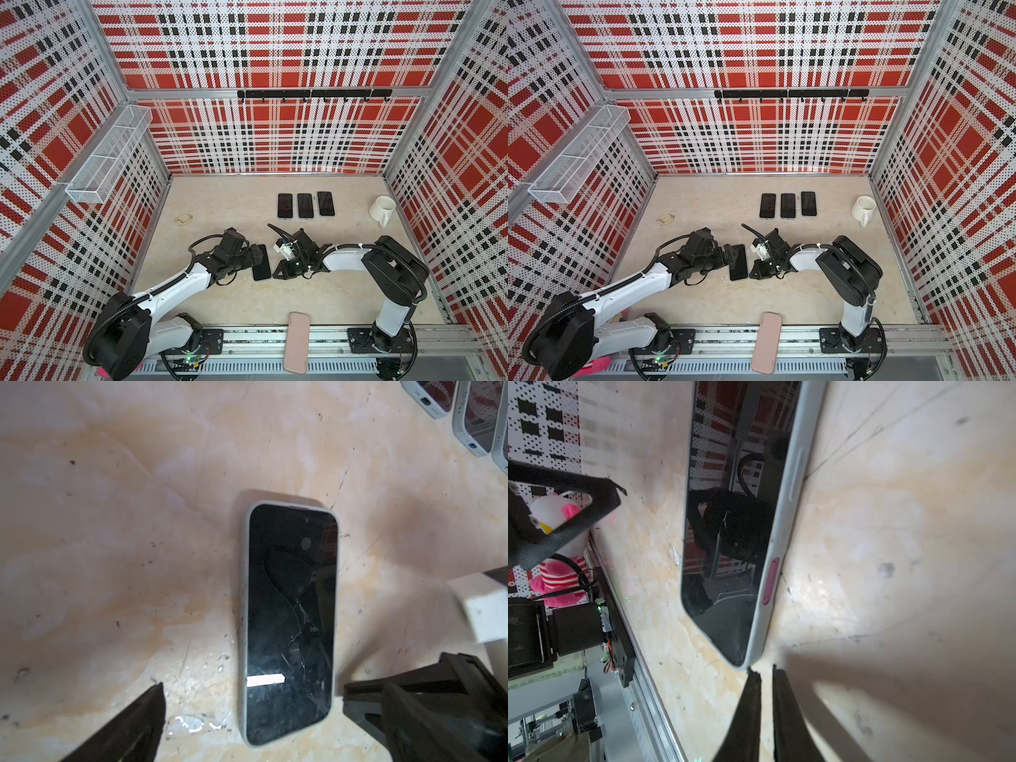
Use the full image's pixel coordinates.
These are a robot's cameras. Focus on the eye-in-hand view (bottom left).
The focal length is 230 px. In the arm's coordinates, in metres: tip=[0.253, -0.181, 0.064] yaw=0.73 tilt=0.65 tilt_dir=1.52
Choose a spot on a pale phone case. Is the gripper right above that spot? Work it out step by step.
Pale phone case: pixel (243, 615)
Spot straight below the gripper: (228, 652)
Offset right in the picture ≈ 0.006 m
Offset up in the picture ≈ 0.024 m
Picture right, in the arm's axes = (cos(yaw), sin(yaw)) = (cos(0.73), sin(0.73)) = (0.745, 0.667)
Picture up, in the arm's axes = (-sin(yaw), cos(yaw)) = (-0.667, 0.745)
Move = offset right · picture right + offset up · picture up = 0.006 · (0.745, 0.667) + 0.024 · (-0.667, 0.745) = (-0.012, 0.022) m
New position = tip + move = (0.253, -0.181) + (-0.012, 0.022) = (0.241, -0.159) m
Length of the move = √((-0.012)² + 0.022²) = 0.025 m
Lined up (within 0.02 m)? 0.025 ≥ 0.02, so no
